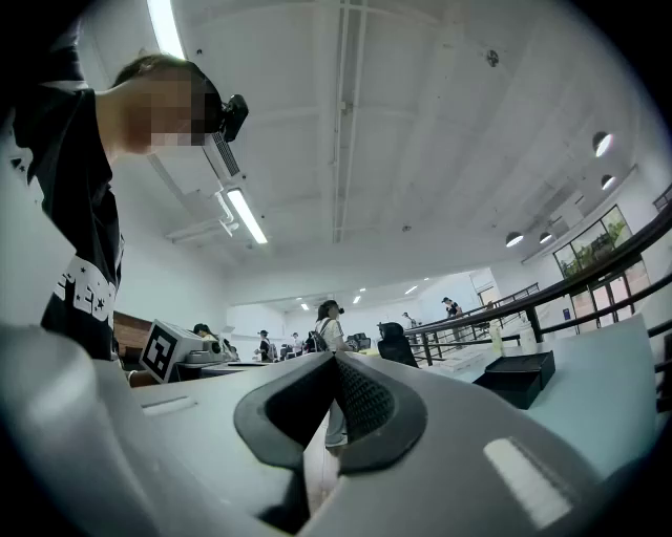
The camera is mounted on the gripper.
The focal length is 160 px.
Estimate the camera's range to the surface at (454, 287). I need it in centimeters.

493.2 cm

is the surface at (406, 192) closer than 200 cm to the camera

no

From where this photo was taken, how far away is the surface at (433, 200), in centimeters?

323.0 cm

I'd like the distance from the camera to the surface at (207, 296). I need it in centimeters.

286.6 cm

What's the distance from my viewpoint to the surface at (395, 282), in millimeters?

3695 mm

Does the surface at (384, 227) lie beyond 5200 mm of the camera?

no

